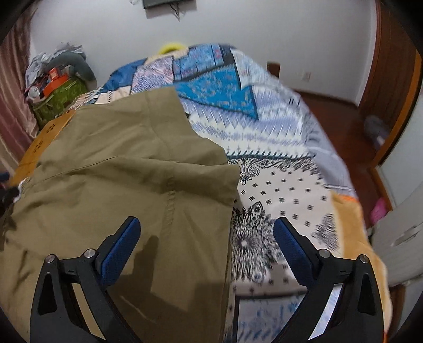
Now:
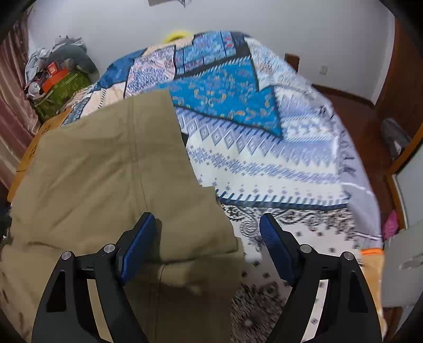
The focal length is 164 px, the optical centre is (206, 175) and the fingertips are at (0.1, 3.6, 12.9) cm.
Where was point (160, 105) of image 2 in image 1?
[169, 95]
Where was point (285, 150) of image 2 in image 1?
[260, 125]
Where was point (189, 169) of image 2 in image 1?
[191, 130]
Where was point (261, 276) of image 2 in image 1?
[248, 199]
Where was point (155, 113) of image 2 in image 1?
[166, 99]
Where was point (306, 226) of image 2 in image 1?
[278, 169]
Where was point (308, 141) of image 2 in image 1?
[278, 120]
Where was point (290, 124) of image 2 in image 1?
[264, 110]
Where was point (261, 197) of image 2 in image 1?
[242, 152]
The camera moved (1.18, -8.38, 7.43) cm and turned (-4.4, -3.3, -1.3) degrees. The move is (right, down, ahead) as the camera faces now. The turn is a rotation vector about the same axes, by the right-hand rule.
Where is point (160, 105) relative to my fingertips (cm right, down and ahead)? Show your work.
Same point in image 1: (169, 95)
Lens distortion: too large to triangulate
Depth ≈ 21.0 cm
Right of the camera ≈ -6.4 cm
Down from the camera ≈ -9.8 cm
Offset = (right, down, depth) − fingertips = (-6.4, -9.8, 21.0) − (0.1, 3.6, 12.9) = (-6.5, -13.4, 8.1) cm
Would closing now pinch that exact spot? no
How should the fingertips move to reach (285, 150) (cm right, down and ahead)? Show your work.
Same point in image 1: (260, 125)
Lens distortion: small
Corrected for the turn = (260, 125) rotated by (4.4, 3.3, 1.3) degrees = (274, 111)
Disparity in y = 111 − 150 = -39 px
Pixels from centre = 111 − 175 = -64 px
Depth = (focal length × move down − pixels from centre × move ahead) / disparity = (164 × (-8.38) − (-64) × 7.43) / (-39) = (-1374.32 − (-475.52)) / (-39) = -898.8 / (-39) = 23.0 cm
Right of the camera ≈ 12.4 cm
Down from the camera ≈ -3.8 cm
Offset = (right, down, depth) − fingertips = (12.4, -3.8, 23.0) − (0.1, 3.6, 12.9) = (12.3, -7.4, 10.1) cm
Would closing now pinch that exact spot? no
